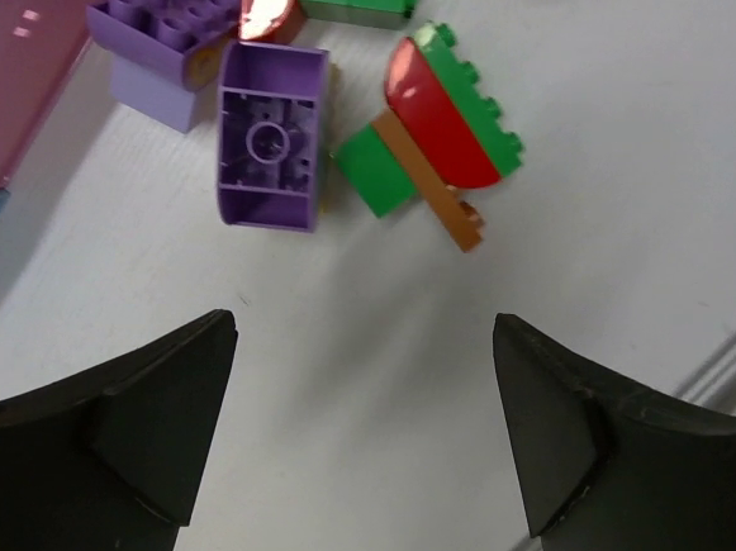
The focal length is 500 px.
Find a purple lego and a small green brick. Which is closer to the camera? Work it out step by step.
Purple lego: pixel (271, 82), depth ≈ 17.0 cm
Small green brick: pixel (365, 158), depth ≈ 19.0 cm
Comparison: 17.0 < 19.0
Closer to the camera: purple lego
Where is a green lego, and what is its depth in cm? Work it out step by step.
Pixel: (435, 41)
Endpoints: (426, 25), (516, 167)
Apparent span = √((516 - 426)² + (167 - 25)²) = 168 px
Real span ≈ 6.2 cm
Depth = focal length · real span / apparent span = 500 · 6.2 / 168 = 18.5 cm
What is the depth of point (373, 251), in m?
0.23
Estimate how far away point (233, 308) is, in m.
0.24
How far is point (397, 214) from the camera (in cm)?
22.7
